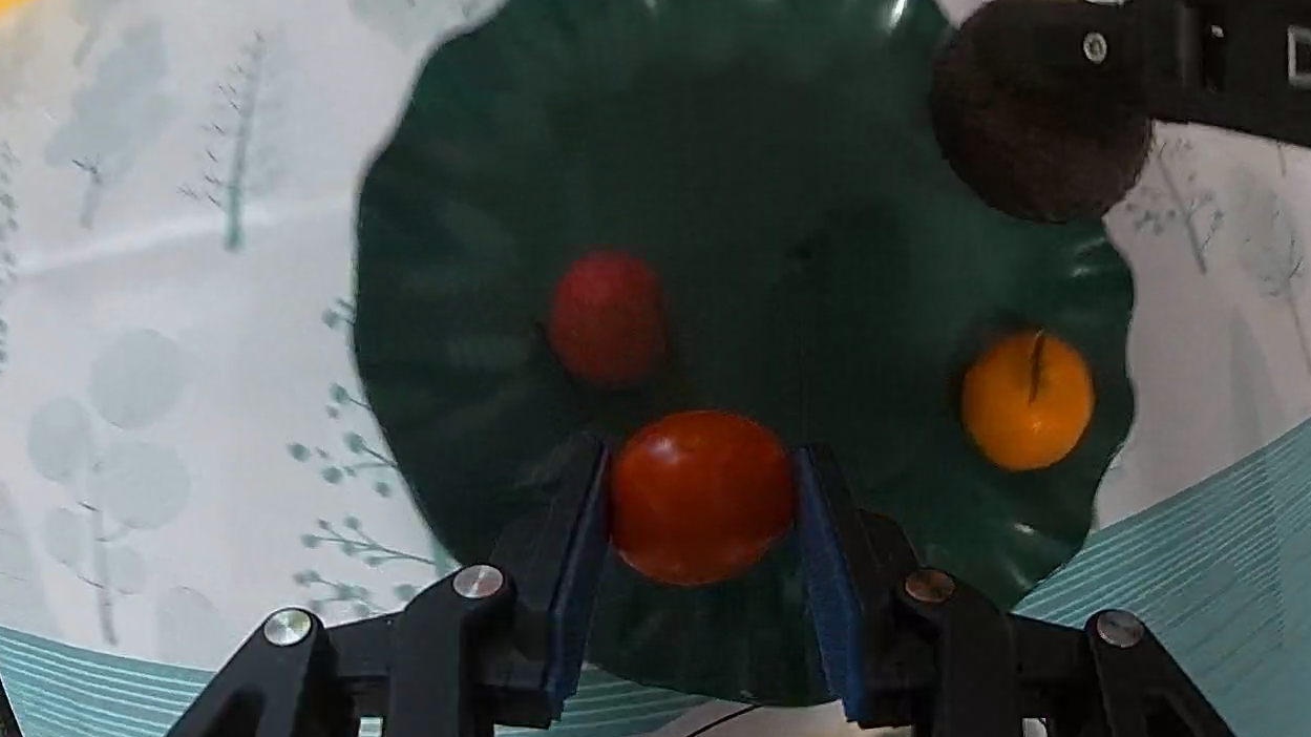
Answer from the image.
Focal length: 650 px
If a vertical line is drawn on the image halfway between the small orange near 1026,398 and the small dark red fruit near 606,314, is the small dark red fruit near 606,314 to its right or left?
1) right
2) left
2)
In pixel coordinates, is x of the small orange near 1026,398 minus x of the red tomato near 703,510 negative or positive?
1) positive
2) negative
1)
